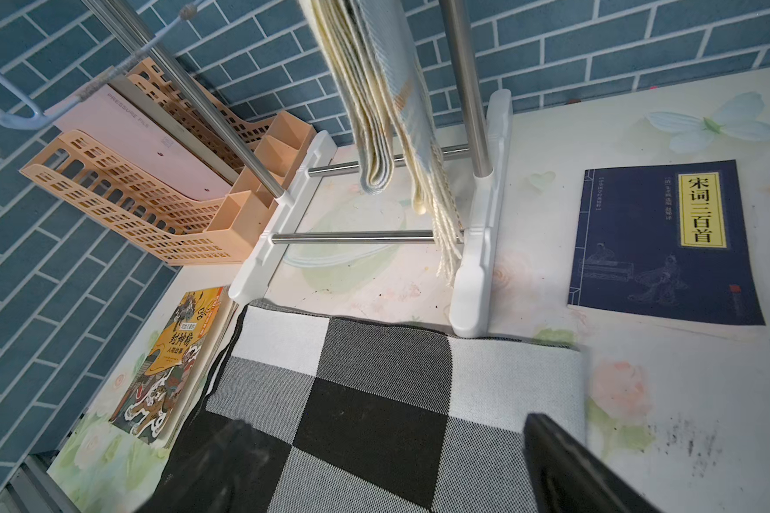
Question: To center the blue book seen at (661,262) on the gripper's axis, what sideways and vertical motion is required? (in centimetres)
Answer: right by 27.5 centimetres, down by 4.3 centimetres

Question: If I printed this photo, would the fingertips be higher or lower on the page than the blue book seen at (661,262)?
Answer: lower

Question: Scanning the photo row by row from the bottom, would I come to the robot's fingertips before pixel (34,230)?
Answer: yes

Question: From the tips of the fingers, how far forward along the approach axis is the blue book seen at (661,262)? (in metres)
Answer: 0.199 metres

